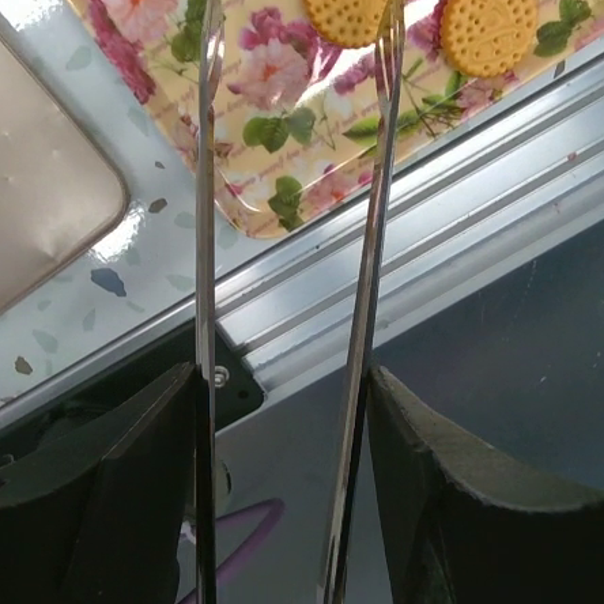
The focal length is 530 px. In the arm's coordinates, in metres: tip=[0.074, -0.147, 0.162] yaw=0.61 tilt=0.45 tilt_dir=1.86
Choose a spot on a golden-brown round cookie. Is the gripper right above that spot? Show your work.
Golden-brown round cookie: at (490, 10)
Spot straight below the gripper: (251, 226)
Offset right in the picture ≈ 0.115 m
Offset up in the picture ≈ 0.102 m
Picture right, in the arm's axes = (cos(yaw), sin(yaw)) = (cos(0.61), sin(0.61)) = (0.820, 0.573)
Picture up, in the arm's axes = (-sin(yaw), cos(yaw)) = (-0.573, 0.820)
Move = offset right × picture right + offset up × picture up = 0.115 × (0.820, 0.573) + 0.102 × (-0.573, 0.820) = (0.036, 0.150) m
Goal = tip + move = (0.074, -0.147) + (0.036, 0.150) = (0.110, 0.003) m
Length of the move = √(0.036² + 0.150²) = 0.154 m
Lined up (within 0.02 m)? 0.154 ≥ 0.02, so no
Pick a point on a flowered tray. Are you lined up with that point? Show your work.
Flowered tray: at (297, 104)
Spot straight below the gripper: (251, 226)
Offset right in the picture ≈ 0.025 m
Offset up in the picture ≈ 0.059 m
Picture right, in the arm's axes = (cos(yaw), sin(yaw)) = (cos(0.61), sin(0.61)) = (0.820, 0.573)
Picture up, in the arm's axes = (-sin(yaw), cos(yaw)) = (-0.573, 0.820)
Move = offset right × picture right + offset up × picture up = 0.025 × (0.820, 0.573) + 0.059 × (-0.573, 0.820) = (-0.013, 0.063) m
Goal = tip + move = (0.074, -0.147) + (-0.013, 0.063) = (0.061, -0.084) m
Length of the move = √((-0.013)² + 0.063²) = 0.064 m
Lined up (within 0.02 m)? 0.064 ≥ 0.02, so no
